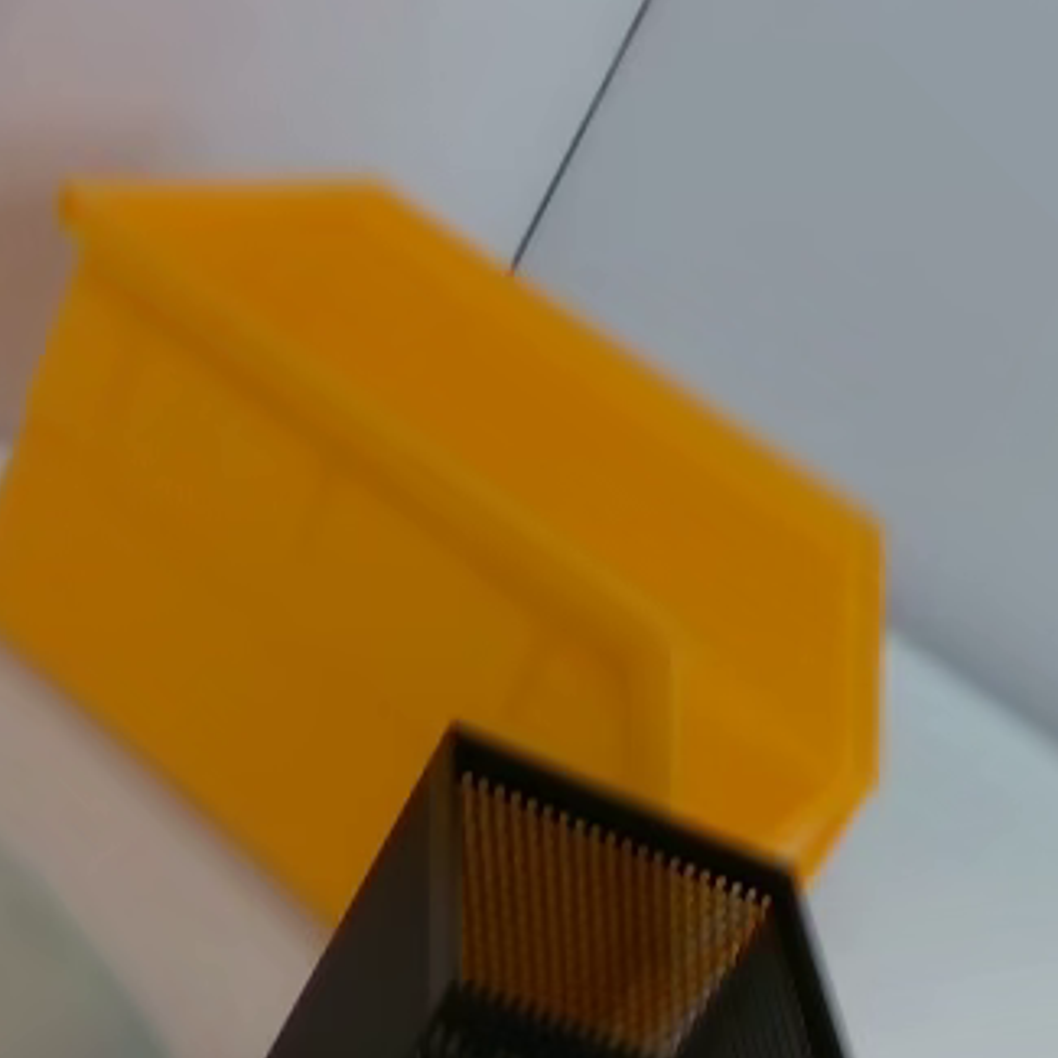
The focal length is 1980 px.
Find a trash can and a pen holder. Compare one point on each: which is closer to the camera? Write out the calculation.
Trash can: pixel (402, 571), depth: about 43.3 cm
Pen holder: pixel (564, 1027), depth: about 29.0 cm
Compare the depths: 29.0 < 43.3
Answer: pen holder
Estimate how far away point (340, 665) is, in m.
0.45
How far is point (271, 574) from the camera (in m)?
0.45
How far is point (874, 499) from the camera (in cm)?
82.7
